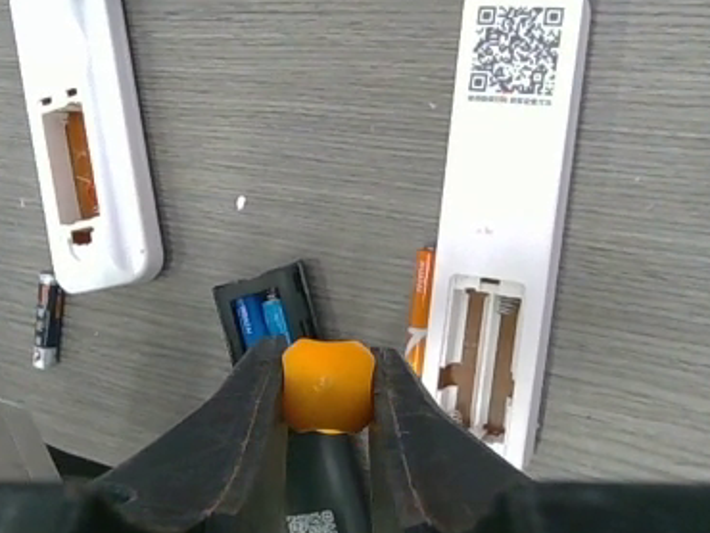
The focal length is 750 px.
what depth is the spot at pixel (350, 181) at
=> The depth is 26.7 cm.
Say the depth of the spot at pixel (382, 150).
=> Somewhere near 26.1 cm.
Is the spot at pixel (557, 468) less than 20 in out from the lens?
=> Yep.
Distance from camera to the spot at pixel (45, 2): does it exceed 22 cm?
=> Yep.
